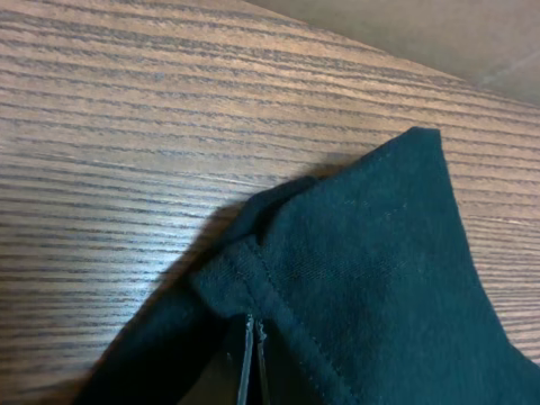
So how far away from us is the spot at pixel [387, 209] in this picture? ~15.5 cm.
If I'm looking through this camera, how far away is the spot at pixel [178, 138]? ~12.9 cm.
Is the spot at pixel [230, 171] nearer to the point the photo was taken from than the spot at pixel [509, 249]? Yes.
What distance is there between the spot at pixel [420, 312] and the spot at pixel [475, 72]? ~15.7 cm.
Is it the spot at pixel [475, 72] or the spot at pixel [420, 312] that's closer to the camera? The spot at pixel [420, 312].
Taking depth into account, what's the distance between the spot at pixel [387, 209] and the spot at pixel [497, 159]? ~9.9 cm.
